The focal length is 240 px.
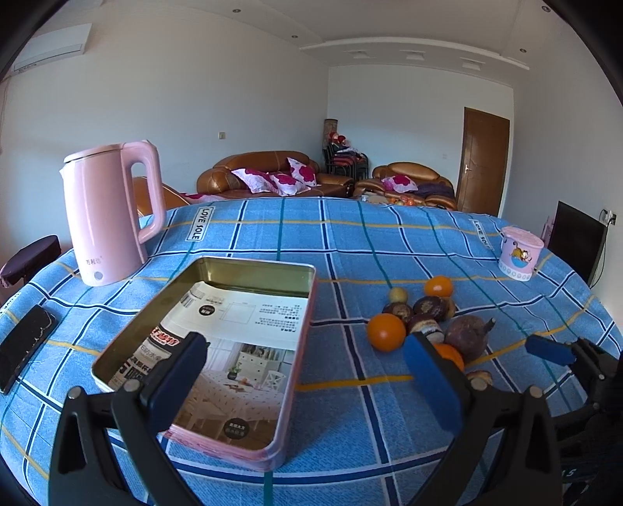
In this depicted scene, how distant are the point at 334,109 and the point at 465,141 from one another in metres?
2.54

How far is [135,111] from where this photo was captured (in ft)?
4.63

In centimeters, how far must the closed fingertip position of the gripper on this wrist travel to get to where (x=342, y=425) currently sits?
8.6

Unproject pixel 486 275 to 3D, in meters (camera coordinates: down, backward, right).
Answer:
(0.017, -0.337, 0.327)

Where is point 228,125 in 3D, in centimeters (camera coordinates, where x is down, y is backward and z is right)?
(-169.7, -239.7, -91.7)

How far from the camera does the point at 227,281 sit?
0.960 feet

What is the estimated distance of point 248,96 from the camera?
2.45 meters

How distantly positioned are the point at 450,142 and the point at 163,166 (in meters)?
4.23

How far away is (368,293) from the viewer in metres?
0.29

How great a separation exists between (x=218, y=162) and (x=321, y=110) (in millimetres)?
2545

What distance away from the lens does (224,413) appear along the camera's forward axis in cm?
14.7

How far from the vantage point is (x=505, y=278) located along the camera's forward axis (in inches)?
13.27

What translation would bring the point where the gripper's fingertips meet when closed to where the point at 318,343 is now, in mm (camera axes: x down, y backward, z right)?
(40, -90, 14)

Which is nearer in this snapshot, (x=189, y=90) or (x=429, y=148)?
(x=189, y=90)

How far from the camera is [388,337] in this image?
20.0 cm

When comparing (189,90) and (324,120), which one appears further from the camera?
(324,120)

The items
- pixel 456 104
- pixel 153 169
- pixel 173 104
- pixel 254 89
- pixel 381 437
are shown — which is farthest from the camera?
pixel 456 104

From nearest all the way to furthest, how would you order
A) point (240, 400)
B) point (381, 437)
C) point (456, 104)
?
1. point (381, 437)
2. point (240, 400)
3. point (456, 104)

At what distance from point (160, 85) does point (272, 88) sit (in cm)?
174.8

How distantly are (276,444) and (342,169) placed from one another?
4127mm

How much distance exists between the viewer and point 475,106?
2.56 meters

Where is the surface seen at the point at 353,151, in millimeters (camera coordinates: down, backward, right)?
(-1958, -3677, 833)

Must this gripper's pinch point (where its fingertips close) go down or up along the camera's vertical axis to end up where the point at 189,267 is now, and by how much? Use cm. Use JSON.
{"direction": "up", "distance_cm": 3.4}

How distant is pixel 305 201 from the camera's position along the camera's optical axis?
47.4 cm

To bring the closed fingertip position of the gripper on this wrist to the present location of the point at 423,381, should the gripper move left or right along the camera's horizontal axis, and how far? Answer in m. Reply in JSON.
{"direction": "right", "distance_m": 0.050}

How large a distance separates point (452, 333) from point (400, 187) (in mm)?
3352
